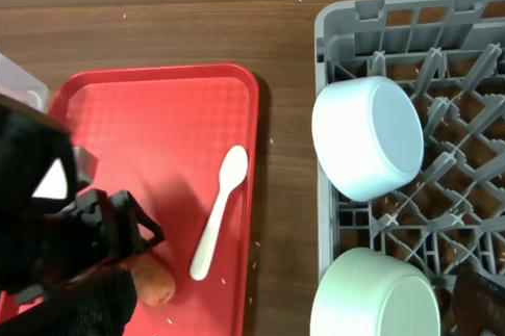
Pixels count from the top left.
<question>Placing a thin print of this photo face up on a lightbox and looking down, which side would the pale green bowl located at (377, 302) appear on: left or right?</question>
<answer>right</answer>
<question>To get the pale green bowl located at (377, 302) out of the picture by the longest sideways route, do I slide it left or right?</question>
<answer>left</answer>
